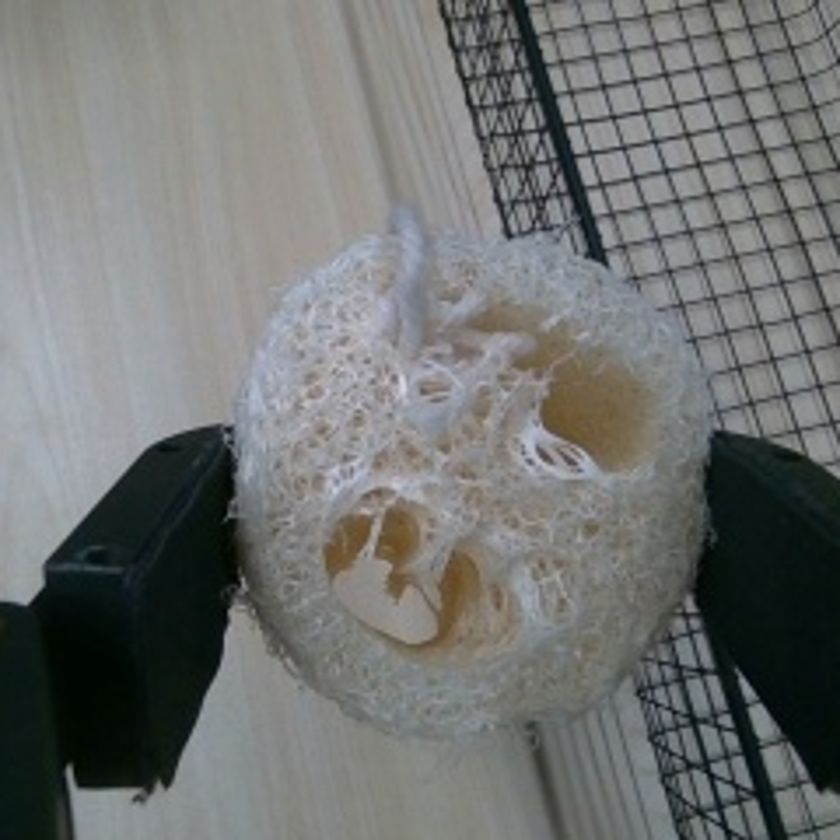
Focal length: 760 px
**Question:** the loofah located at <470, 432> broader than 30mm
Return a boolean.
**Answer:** true

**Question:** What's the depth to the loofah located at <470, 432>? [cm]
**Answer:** 8.6cm

